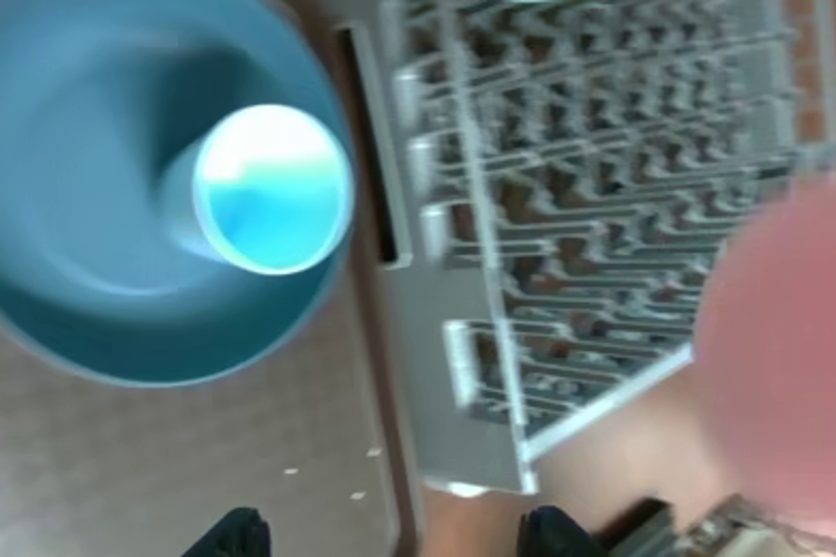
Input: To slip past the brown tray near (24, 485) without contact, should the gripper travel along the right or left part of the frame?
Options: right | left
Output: right
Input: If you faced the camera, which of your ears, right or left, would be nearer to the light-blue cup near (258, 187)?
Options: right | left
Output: right
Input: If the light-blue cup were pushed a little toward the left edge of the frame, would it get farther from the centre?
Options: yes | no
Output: yes
